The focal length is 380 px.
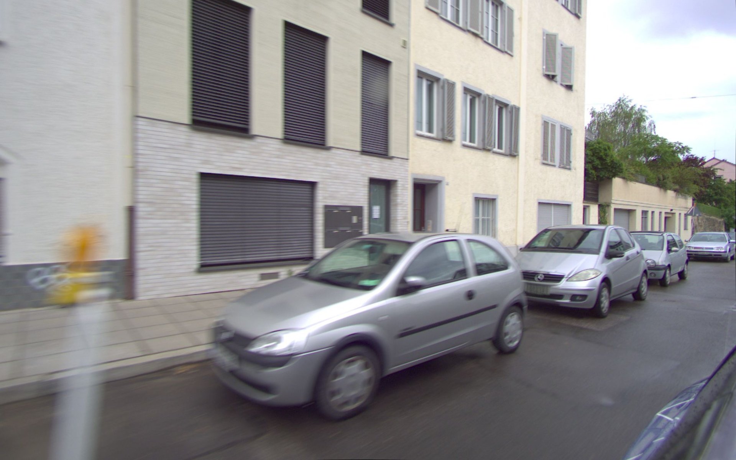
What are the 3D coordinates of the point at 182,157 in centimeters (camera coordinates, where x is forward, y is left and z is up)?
(648, 308, 112)

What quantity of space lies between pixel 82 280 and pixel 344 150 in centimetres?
537

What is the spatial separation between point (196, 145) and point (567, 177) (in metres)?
15.8

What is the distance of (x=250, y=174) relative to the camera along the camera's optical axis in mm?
7397

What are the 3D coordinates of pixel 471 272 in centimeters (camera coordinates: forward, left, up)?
(553, -158, -66)

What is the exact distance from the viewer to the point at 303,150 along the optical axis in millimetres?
7950

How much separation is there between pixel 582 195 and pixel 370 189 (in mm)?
13269

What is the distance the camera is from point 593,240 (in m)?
7.40

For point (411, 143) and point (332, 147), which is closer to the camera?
point (332, 147)

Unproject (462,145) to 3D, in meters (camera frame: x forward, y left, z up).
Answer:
(11.89, -3.10, 2.39)

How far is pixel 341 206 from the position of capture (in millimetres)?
8609

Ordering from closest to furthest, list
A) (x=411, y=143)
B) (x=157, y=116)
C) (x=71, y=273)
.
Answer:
1. (x=71, y=273)
2. (x=157, y=116)
3. (x=411, y=143)

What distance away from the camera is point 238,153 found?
709 centimetres

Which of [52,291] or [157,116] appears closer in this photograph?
[52,291]

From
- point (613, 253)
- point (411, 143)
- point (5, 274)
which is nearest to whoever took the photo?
point (5, 274)

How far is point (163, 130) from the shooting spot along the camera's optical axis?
6.27 meters

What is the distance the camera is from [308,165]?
26.5 ft

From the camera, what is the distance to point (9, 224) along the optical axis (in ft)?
17.4

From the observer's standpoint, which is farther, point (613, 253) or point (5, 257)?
point (613, 253)

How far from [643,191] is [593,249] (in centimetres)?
2222

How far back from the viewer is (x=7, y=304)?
5.16 meters

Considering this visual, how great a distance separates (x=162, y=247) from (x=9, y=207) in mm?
1980

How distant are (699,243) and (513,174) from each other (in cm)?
1201
